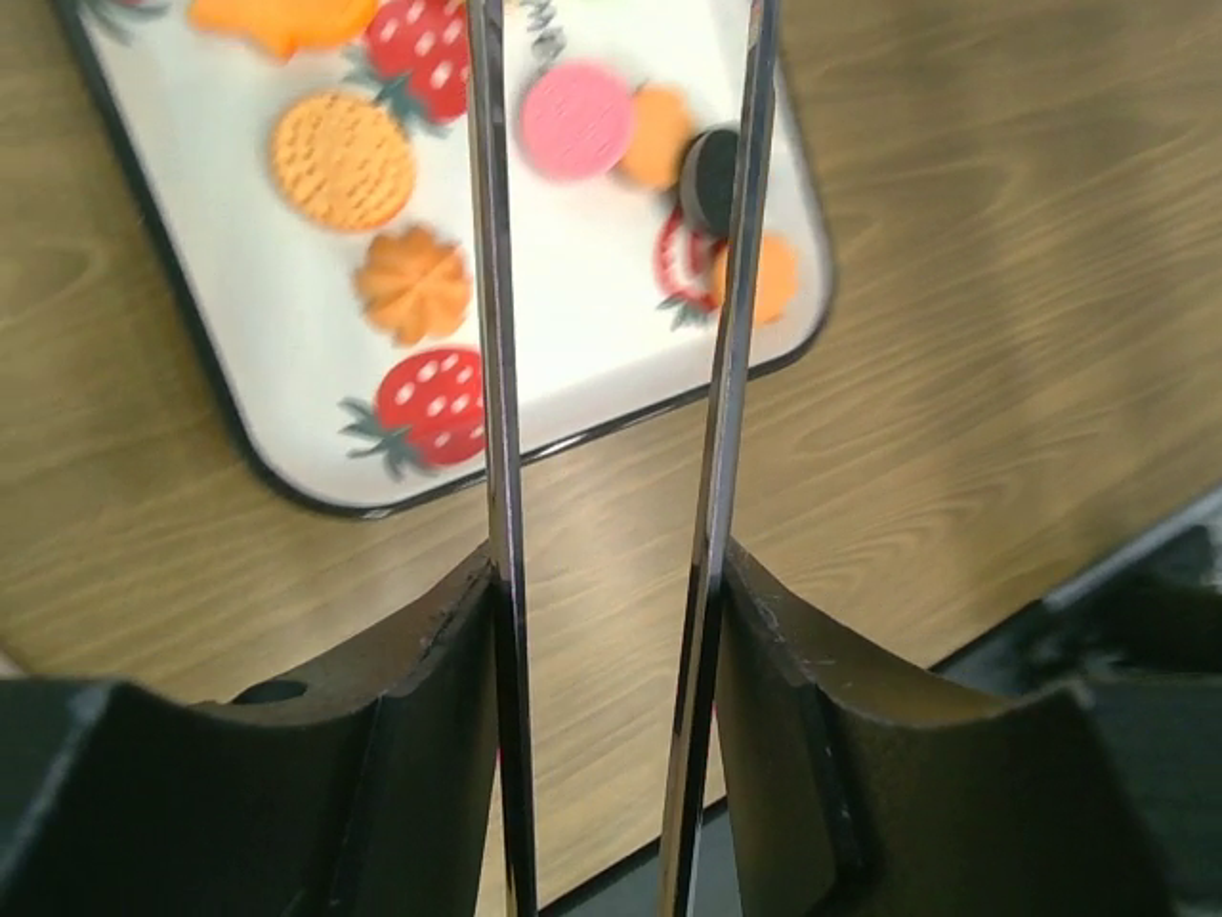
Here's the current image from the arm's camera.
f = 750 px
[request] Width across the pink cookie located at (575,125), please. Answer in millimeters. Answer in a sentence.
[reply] The physical width of the pink cookie located at (575,125) comes out to 45 mm.
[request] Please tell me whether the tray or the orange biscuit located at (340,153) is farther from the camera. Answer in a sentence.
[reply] In this photo, of the tray and the orange biscuit located at (340,153), the more distant one is the tray.
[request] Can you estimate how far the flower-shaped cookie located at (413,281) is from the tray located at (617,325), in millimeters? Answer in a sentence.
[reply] The tray located at (617,325) and the flower-shaped cookie located at (413,281) are 89 mm apart.
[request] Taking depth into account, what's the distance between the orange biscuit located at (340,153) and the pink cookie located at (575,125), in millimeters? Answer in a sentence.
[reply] In the real scene, the orange biscuit located at (340,153) and the pink cookie located at (575,125) are separated by 91 mm, point to point.
